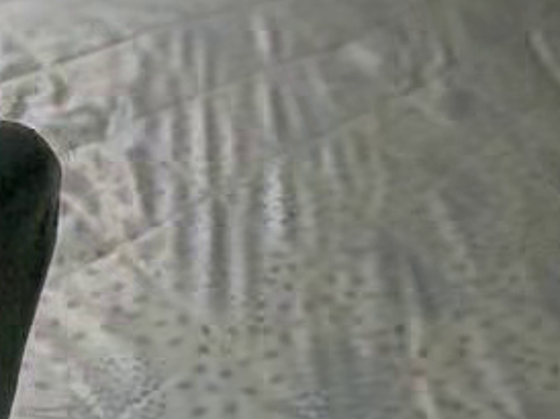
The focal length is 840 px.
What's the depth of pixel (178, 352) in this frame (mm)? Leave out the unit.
544
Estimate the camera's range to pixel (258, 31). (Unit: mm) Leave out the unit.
857
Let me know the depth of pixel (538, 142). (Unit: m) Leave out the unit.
0.871
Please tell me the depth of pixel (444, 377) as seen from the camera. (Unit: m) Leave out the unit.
0.597
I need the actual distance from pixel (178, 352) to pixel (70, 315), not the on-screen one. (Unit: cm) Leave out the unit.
7.3
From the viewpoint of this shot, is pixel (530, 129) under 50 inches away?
Yes
